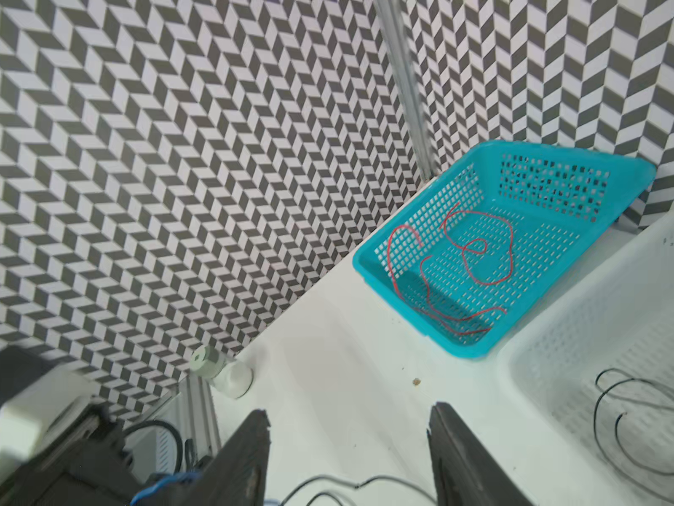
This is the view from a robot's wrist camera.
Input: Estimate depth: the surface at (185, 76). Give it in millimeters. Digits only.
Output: 443
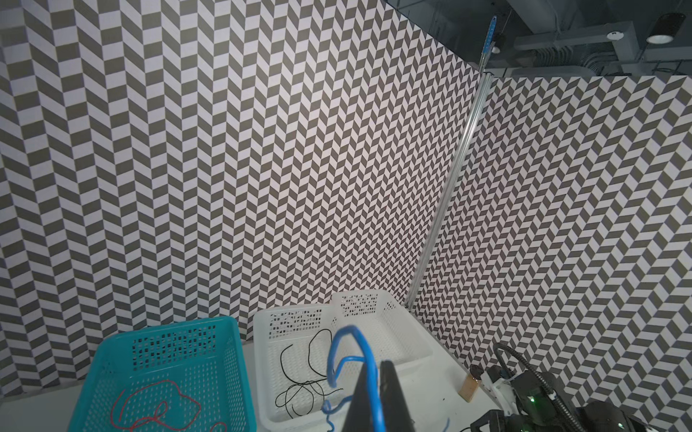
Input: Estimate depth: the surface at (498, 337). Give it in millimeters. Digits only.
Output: 857
